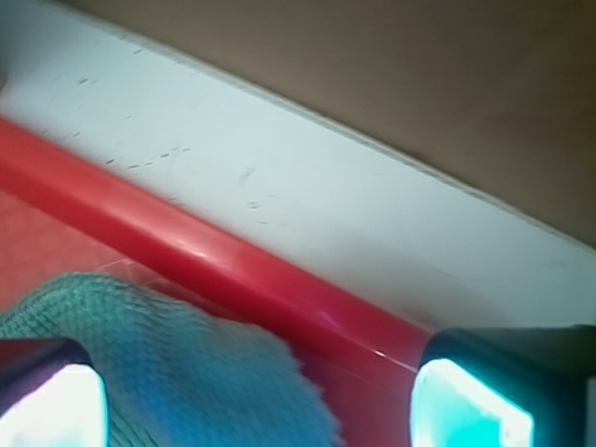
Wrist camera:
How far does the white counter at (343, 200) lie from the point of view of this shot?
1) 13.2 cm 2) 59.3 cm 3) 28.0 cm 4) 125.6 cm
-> 1) 13.2 cm
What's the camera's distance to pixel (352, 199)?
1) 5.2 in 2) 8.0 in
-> 1) 5.2 in
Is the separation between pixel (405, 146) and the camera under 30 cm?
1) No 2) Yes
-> 2) Yes
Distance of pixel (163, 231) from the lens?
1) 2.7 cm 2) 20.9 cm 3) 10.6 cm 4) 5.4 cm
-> 3) 10.6 cm
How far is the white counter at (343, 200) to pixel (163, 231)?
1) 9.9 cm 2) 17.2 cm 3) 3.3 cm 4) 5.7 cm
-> 4) 5.7 cm
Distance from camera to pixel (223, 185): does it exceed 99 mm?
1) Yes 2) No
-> 1) Yes
